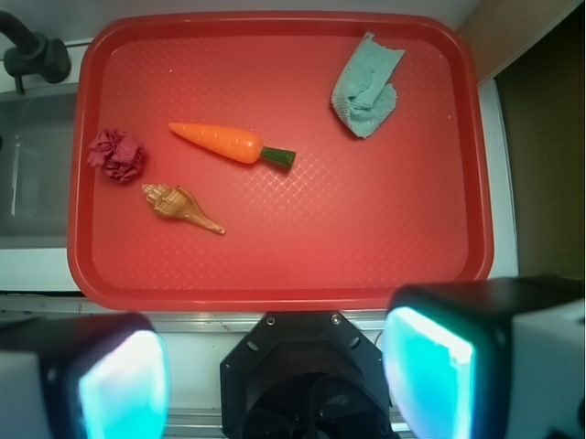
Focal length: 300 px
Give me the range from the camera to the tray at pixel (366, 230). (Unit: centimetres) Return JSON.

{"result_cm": 29.1}

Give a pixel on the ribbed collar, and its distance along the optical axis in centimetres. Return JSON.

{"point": null, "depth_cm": null}

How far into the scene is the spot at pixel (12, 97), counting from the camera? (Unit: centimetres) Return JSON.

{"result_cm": 30.2}

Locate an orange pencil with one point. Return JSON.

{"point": null}

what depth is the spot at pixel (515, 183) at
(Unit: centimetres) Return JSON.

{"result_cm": 29.7}

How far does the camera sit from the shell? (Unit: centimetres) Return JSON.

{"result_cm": 26.6}

